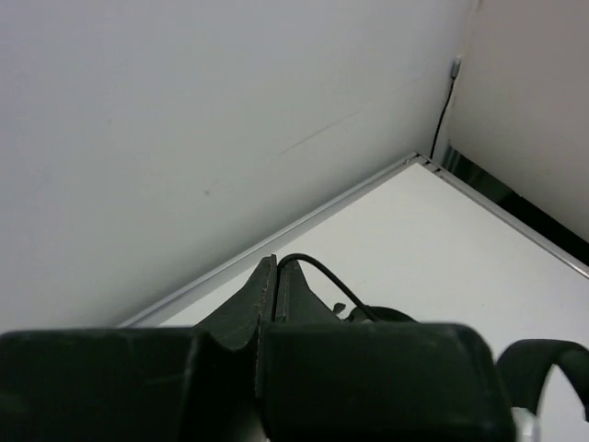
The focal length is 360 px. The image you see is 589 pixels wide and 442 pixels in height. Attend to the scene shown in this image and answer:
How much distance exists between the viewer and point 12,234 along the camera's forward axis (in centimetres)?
40.2

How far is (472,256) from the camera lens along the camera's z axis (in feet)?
2.016

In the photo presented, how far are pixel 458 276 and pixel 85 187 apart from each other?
558 millimetres

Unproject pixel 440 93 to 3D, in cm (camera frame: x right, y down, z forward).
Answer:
(30.9, -27.8, 77.7)

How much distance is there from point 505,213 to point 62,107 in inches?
27.99

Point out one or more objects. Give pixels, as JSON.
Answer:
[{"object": "cable", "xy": [317, 263]}]

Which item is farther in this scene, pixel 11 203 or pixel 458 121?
pixel 458 121

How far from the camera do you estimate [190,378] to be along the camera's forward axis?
37 mm

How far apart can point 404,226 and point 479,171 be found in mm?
334

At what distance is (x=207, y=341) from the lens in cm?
4.1

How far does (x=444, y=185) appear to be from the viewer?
722 mm

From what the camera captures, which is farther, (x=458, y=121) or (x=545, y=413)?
(x=458, y=121)

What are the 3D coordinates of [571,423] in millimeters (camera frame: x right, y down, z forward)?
(346, 255, 453)

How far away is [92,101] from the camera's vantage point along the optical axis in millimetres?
369

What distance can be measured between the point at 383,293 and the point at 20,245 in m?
0.496

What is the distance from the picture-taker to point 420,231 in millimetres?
653

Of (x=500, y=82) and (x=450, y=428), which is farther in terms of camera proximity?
(x=500, y=82)

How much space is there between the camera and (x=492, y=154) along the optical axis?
78.8 cm
